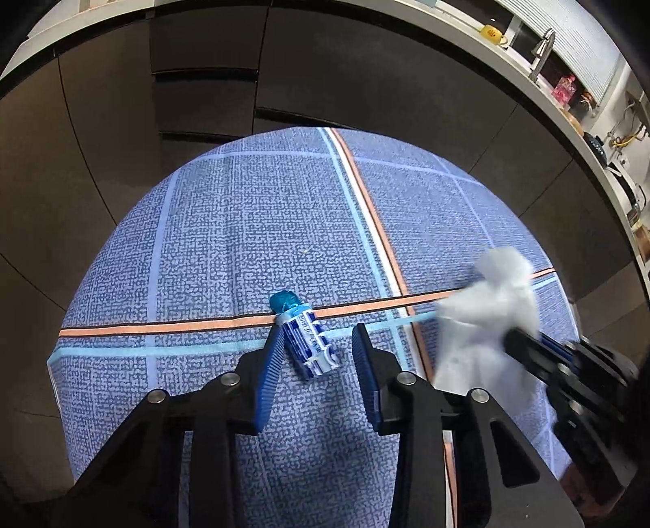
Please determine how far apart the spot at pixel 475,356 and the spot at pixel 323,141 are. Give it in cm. I'd say 24.1 centimeters.
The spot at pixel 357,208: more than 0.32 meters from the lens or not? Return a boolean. False
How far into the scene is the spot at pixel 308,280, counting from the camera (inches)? 6.2 inches from the camera.
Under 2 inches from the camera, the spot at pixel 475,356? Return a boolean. False
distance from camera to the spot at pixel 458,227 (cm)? The camera is 22.7 centimeters from the spot at pixel 458,227.
